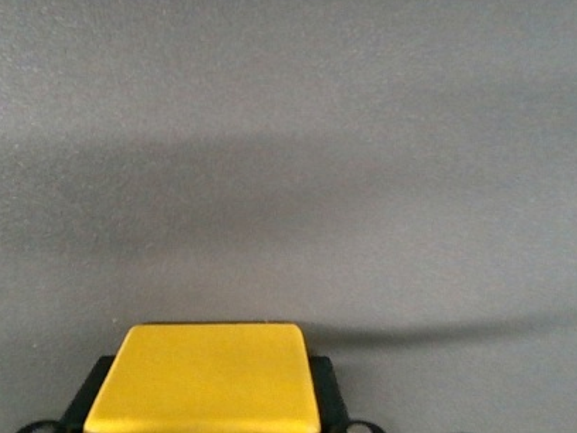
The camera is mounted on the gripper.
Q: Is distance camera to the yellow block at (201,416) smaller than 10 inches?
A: yes
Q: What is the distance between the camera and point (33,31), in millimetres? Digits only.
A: 131
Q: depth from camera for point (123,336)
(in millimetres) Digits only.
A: 151
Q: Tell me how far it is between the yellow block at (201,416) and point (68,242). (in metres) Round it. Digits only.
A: 0.06
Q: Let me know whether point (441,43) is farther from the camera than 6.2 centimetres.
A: yes
